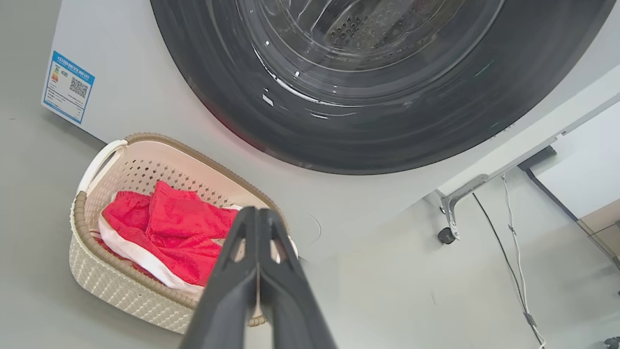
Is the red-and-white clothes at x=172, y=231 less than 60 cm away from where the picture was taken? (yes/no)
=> Yes
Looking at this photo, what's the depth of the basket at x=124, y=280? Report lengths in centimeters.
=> 35 cm
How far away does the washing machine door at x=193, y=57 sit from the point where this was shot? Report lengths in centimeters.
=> 41 cm
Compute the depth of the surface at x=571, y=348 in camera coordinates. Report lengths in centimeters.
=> 152 cm
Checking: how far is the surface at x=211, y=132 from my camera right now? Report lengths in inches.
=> 20 in
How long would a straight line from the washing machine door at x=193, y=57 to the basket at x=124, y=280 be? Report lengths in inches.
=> 11 in
